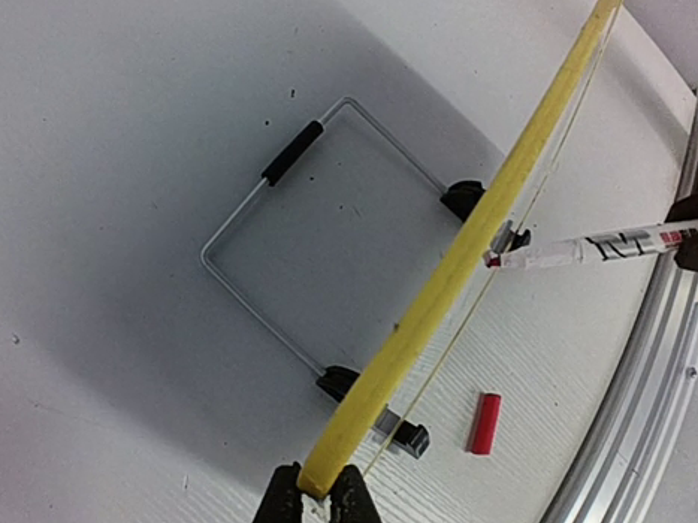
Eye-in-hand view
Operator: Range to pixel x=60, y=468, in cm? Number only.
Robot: 22.1
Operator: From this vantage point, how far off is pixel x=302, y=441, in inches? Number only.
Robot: 10.8
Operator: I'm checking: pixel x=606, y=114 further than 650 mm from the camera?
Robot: No
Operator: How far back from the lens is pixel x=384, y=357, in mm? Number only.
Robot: 78
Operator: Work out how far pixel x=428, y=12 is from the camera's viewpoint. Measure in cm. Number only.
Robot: 40.5
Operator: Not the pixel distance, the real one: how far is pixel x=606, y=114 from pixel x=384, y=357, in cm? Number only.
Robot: 50.6
